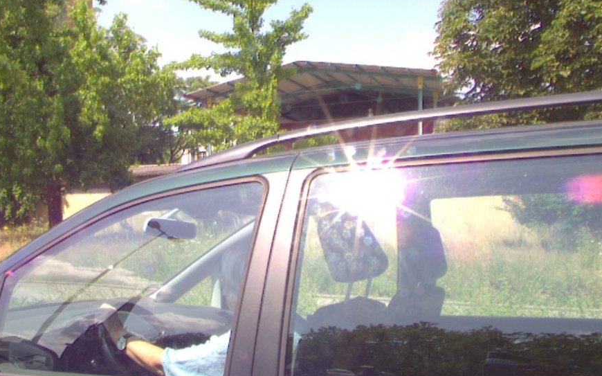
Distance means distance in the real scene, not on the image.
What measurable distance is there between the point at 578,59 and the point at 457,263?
14.1 meters

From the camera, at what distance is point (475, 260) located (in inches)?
58.0

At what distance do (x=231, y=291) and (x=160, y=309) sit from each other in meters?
0.37

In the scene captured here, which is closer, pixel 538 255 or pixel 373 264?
pixel 538 255

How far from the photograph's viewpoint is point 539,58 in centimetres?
1444

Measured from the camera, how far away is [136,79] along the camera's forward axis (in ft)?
55.2

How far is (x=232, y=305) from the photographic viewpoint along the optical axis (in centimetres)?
338

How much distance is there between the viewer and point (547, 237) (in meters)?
1.45

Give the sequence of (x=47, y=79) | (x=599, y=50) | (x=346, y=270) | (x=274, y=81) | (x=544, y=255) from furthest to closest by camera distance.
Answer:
(x=47, y=79) > (x=274, y=81) > (x=599, y=50) > (x=346, y=270) > (x=544, y=255)

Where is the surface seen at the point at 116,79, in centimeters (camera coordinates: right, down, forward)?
(-491, -278, 1770)

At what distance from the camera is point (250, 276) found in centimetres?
198

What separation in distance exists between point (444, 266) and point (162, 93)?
54.4 feet

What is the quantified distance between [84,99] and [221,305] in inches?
653

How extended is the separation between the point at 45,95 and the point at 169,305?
55.2ft

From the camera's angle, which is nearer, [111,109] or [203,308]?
[203,308]

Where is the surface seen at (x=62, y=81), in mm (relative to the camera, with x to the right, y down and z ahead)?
(-6902, -2999, 19051)

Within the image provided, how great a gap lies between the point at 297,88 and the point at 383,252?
4869cm

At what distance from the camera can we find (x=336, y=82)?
165 ft

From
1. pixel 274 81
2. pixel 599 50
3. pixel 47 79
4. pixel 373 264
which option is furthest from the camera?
pixel 47 79

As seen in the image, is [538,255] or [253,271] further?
[253,271]

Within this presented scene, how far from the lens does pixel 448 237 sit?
154cm

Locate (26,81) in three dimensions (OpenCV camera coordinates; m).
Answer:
(-3.60, -1.37, 8.57)

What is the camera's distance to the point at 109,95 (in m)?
19.4
